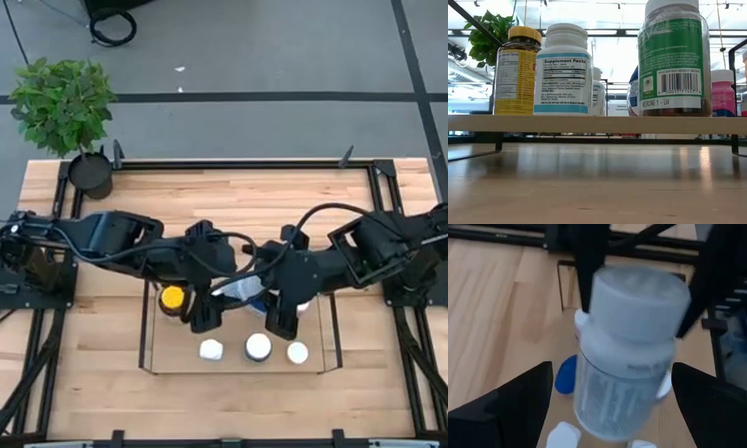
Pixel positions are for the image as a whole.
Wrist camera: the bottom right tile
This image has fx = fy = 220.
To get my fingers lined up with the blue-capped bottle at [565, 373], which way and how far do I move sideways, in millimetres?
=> Left 54mm
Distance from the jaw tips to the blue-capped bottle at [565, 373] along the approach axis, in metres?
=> About 0.189m
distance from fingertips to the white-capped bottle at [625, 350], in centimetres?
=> About 1.8cm
